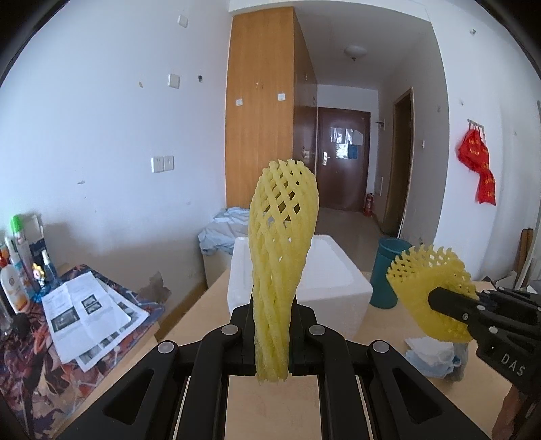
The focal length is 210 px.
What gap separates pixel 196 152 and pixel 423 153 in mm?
2033

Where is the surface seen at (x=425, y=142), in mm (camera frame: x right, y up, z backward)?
(1484, 898, -1450)

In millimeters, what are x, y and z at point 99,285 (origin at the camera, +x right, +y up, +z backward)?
(-478, -137, -417)

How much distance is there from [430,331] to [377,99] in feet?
14.342

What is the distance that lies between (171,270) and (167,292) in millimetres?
148

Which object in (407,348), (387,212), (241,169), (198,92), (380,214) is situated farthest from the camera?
(380,214)

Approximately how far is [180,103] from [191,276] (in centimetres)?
120.8

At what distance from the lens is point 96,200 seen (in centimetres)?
64.6

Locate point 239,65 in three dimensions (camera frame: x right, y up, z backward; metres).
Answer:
(-0.276, 1.459, -1.331)

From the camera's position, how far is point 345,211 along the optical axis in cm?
398.0

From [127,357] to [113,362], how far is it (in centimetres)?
3.2

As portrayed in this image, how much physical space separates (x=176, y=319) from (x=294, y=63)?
2157 millimetres

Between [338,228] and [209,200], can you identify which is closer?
[209,200]

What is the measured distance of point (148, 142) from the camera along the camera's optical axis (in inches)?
34.45

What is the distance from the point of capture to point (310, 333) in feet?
0.248

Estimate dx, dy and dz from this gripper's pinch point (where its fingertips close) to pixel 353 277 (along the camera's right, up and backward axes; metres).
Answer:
(0.106, -0.019, -0.122)

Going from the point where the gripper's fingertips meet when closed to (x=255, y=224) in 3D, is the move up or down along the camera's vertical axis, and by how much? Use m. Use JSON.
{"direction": "up", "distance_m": 0.040}

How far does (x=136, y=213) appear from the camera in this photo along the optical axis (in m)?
0.893

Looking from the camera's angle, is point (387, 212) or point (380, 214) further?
point (380, 214)

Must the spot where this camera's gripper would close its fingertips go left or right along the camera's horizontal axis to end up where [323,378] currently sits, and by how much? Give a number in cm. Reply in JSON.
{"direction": "right", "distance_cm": 1.8}

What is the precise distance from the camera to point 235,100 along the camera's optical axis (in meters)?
1.472

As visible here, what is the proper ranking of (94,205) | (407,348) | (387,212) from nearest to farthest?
(407,348), (94,205), (387,212)

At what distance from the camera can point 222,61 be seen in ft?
4.131

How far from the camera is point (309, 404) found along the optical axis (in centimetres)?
21.9

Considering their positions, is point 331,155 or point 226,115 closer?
point 226,115

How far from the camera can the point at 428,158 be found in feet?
4.661

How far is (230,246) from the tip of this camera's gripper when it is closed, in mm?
1279
